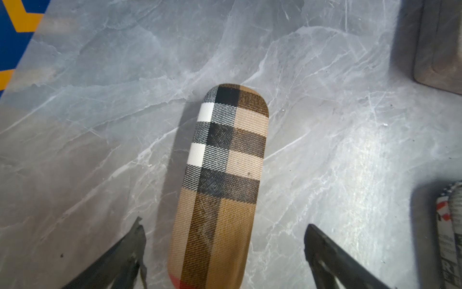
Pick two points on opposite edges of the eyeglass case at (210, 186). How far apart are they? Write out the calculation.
True span ~ 5.7 cm
Edges: (182, 182), (257, 195)
Apparent span = sqrt((257 - 182)**2 + (195 - 182)**2) = 76 px
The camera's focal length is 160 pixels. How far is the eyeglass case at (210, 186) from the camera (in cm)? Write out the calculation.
Depth = focal length * true span / apparent span = 160 * 5.7 / 76 = 12.0 cm
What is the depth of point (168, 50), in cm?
18.6
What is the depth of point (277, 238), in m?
0.142
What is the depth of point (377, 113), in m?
0.155
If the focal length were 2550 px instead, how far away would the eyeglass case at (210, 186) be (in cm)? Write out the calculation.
Depth = focal length * true span / apparent span = 2550 * 5.7 / 76 = 191.2 cm
